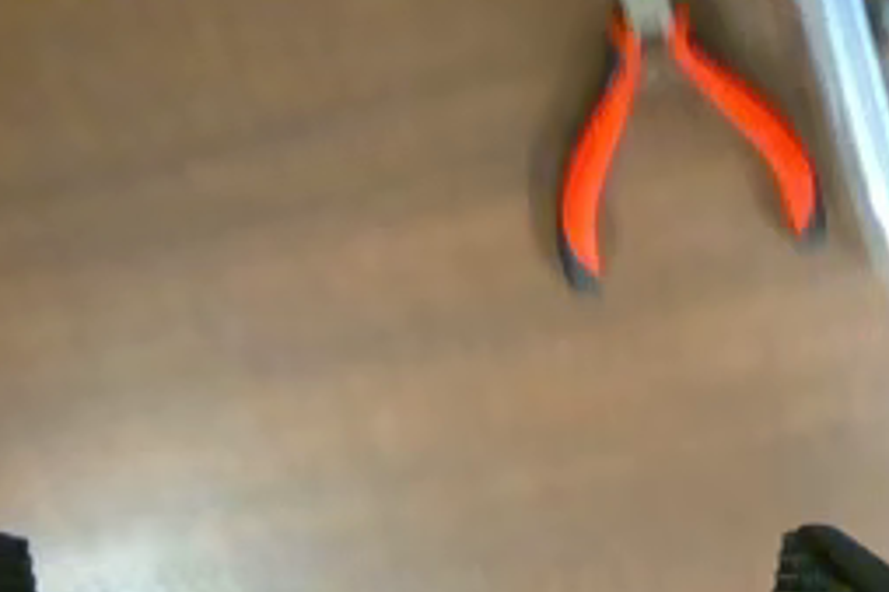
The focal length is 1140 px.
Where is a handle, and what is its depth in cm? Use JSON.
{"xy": [624, 78], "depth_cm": 34.2}
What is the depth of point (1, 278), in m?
0.385
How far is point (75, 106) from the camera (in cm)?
36.9
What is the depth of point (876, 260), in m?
0.355
